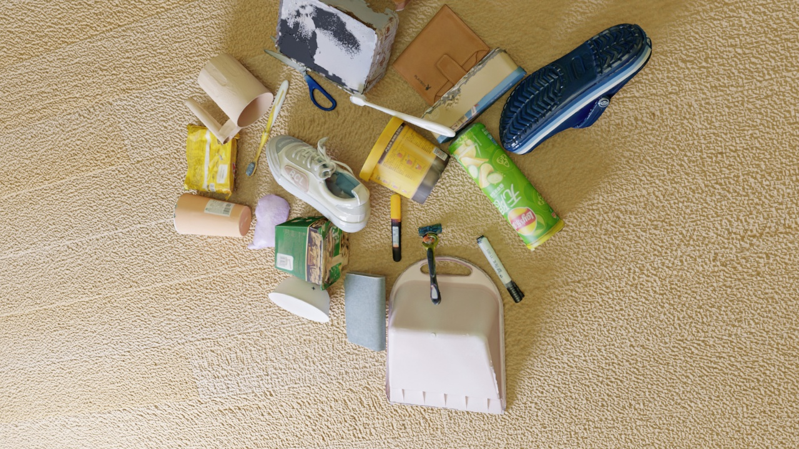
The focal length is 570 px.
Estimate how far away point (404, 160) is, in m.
0.879
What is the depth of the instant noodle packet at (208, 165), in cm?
105.8
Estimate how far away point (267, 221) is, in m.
1.034
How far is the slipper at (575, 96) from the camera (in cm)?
86.7
